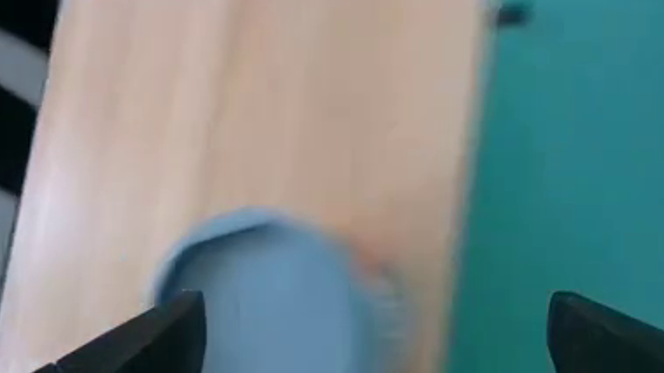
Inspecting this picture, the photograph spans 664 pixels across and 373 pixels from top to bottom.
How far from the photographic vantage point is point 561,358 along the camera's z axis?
0.10 meters

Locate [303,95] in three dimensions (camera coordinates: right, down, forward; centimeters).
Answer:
(-1.0, -3.3, 20.8)

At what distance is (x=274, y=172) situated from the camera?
208 millimetres

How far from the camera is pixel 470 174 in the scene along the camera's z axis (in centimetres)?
18.8

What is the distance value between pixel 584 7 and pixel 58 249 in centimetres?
29.5

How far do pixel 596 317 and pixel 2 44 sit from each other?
1.95m

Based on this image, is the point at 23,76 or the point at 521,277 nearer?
the point at 521,277

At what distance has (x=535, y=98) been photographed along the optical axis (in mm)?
320

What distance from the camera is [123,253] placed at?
0.22 m

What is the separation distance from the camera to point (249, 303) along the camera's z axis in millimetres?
144

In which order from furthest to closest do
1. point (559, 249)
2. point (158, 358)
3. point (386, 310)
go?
point (559, 249), point (386, 310), point (158, 358)

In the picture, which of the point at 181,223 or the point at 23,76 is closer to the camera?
the point at 181,223

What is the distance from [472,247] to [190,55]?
18.3 centimetres

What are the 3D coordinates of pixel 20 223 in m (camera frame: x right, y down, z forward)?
(-0.136, 0.016, 0.244)

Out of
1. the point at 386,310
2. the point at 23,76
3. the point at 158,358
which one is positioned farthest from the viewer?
the point at 23,76

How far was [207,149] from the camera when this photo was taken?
219 mm

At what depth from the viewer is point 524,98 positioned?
12.67 inches

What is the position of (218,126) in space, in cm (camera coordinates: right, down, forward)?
(-4.4, -2.3, 21.9)

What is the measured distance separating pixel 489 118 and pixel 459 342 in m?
0.13

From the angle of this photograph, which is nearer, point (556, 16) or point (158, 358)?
point (158, 358)

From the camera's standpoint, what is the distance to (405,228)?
0.19 metres

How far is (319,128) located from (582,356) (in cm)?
13.0

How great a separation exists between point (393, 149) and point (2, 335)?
0.18 meters
